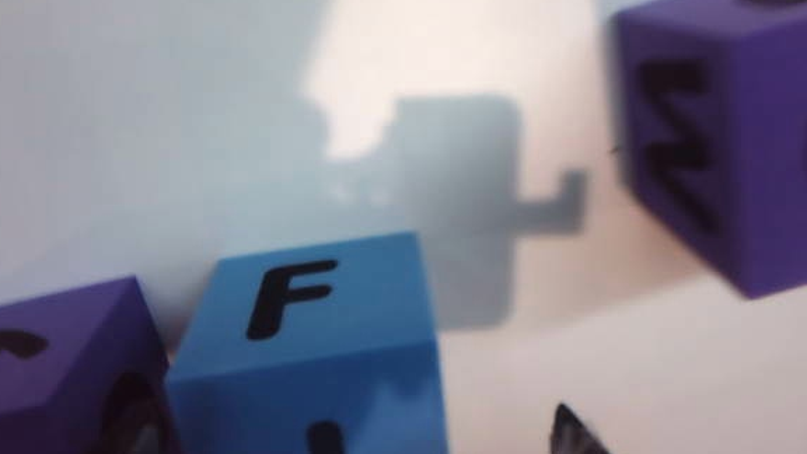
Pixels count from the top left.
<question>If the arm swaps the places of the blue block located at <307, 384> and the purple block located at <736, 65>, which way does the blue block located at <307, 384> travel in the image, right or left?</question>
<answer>right</answer>
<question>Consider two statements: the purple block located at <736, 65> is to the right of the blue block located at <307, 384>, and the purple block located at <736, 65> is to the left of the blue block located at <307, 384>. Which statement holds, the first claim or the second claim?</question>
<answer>the first claim</answer>
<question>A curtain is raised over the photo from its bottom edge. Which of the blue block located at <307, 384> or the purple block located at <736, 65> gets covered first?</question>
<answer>the blue block</answer>
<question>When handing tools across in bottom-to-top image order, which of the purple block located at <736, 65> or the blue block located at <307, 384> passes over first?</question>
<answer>the blue block</answer>
